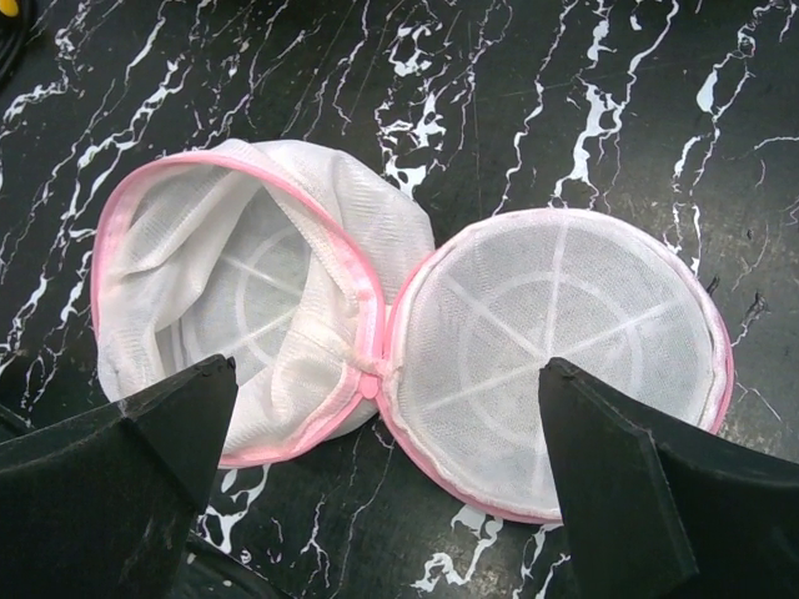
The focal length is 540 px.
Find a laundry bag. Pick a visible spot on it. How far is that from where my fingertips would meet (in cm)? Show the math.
Where the fingertips would meet: pixel (383, 369), depth ~ 14.9 cm
Laundry bag: pixel (269, 265), depth ~ 32.8 cm
Ahead = object depth - fingertip depth = 32.8 - 14.9 = 17.9 cm
Right of the fingertips ~ -7.9 cm
Down from the fingertips ~ -4.2 cm
Distance = sqrt(ahead**2 + right**2 + down**2) = sqrt(17.9**2 + (-7.9)**2 + (-4.2)**2) = 20.0 cm
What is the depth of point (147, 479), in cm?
9.9
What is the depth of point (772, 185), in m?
0.276
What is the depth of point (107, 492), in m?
0.086
